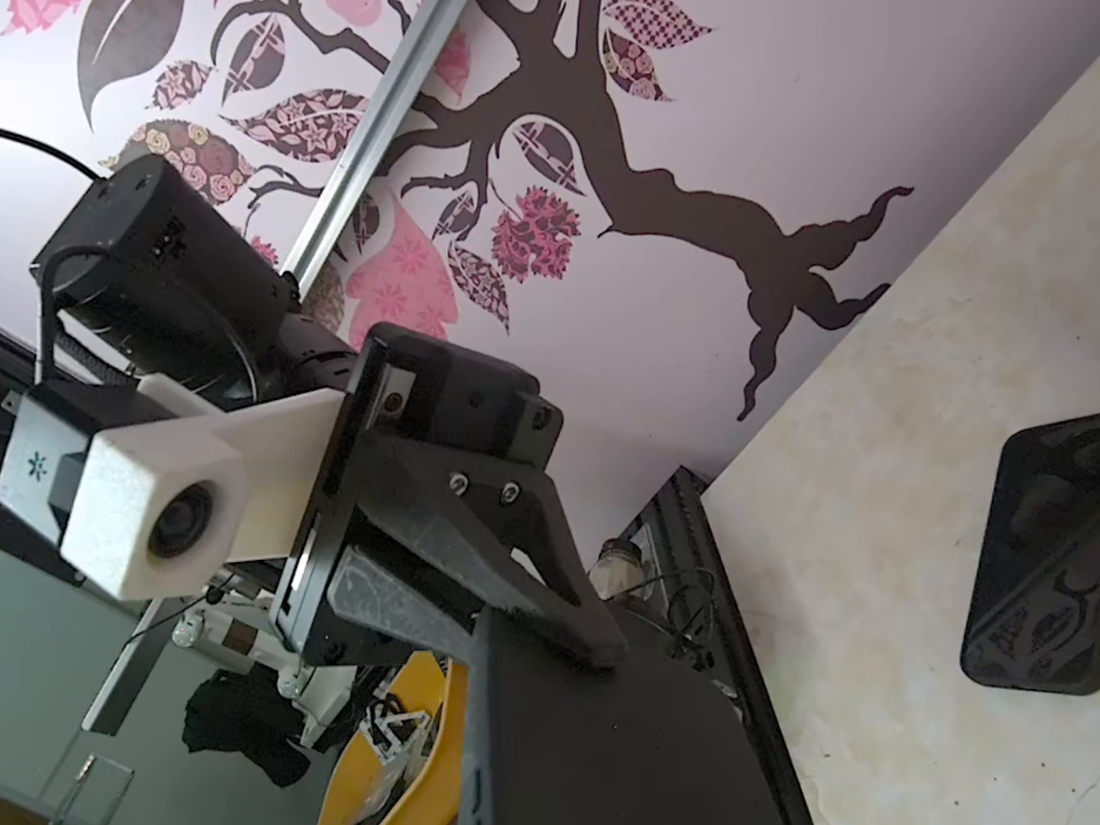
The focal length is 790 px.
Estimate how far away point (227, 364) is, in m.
0.266
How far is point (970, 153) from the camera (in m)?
0.707
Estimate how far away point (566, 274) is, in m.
0.760
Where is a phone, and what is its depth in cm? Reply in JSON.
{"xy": [1048, 577], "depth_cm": 41.8}
